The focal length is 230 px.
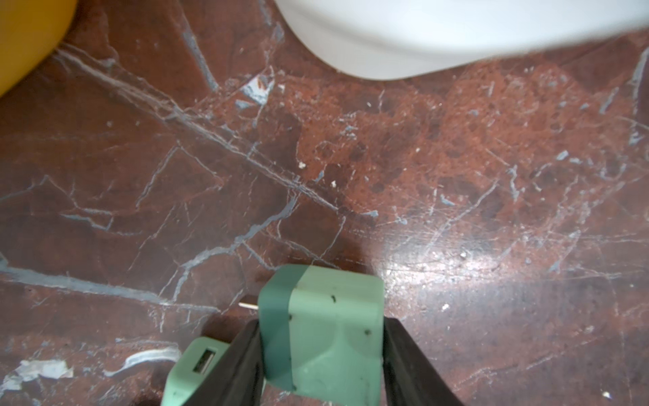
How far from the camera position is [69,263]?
110mm

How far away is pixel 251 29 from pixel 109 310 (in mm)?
142

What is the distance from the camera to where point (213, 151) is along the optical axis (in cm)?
9.7

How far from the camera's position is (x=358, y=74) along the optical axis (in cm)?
8.8

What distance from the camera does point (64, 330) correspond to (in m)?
0.12

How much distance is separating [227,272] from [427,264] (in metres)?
0.09

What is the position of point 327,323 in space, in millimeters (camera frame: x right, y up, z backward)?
(1, -38, -77)

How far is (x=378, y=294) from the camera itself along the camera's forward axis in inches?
3.16

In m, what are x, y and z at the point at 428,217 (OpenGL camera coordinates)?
(0.046, -0.006, -0.100)

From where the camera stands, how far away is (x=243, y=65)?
90mm

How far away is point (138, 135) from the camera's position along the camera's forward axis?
0.10m

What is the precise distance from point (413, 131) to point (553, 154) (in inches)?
2.30

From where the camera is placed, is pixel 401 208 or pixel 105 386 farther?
pixel 105 386

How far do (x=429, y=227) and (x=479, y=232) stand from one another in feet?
0.07

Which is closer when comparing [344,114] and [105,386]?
[344,114]

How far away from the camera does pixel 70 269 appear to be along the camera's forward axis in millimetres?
111

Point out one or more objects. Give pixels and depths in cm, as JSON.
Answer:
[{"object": "green plug", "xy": [334, 334], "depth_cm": 7.7}]
